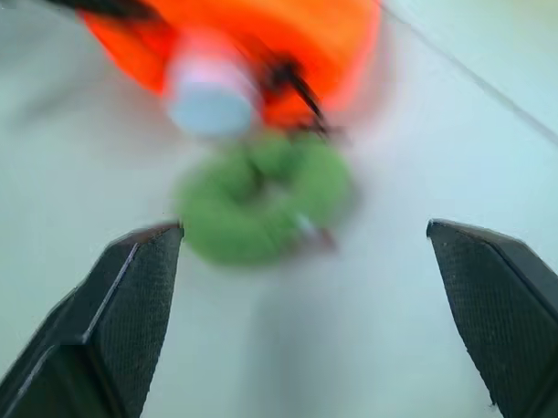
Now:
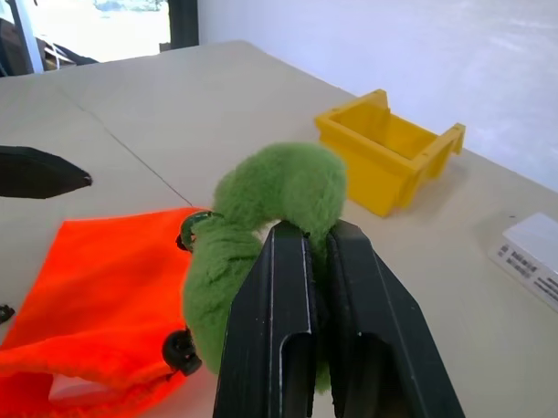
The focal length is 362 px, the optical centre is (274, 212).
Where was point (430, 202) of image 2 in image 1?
out of view
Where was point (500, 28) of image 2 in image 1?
out of view
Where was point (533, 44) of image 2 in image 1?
out of view
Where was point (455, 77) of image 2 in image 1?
out of view
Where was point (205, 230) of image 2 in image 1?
moved
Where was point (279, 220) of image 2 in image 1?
moved
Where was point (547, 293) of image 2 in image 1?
out of view
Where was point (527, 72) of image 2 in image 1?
out of view
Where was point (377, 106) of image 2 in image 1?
out of view
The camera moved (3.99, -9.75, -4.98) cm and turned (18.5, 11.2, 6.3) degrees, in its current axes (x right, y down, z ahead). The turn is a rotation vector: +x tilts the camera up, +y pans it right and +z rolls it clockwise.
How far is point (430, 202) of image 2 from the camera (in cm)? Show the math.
Match in image 1: out of view, so can't triangulate
Depth by eye ≈ 42.5 cm
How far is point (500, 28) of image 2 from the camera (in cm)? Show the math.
Match in image 1: out of view, so can't triangulate
Depth by eye ≈ 63.3 cm
